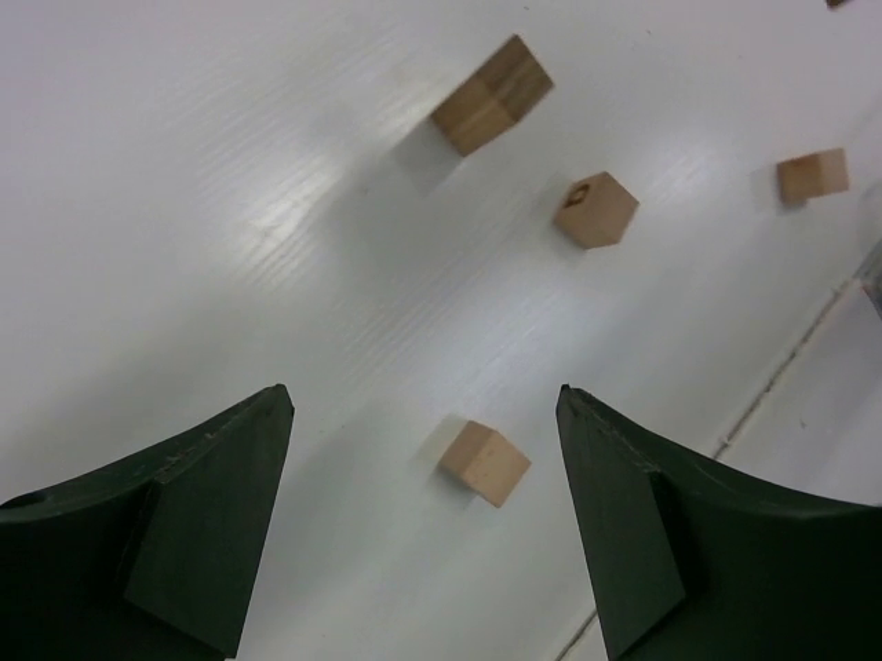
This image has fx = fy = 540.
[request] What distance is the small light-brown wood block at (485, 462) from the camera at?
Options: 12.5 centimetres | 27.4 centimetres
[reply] 27.4 centimetres
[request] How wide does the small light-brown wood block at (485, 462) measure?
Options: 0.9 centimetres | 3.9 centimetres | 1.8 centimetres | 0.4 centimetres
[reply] 3.9 centimetres
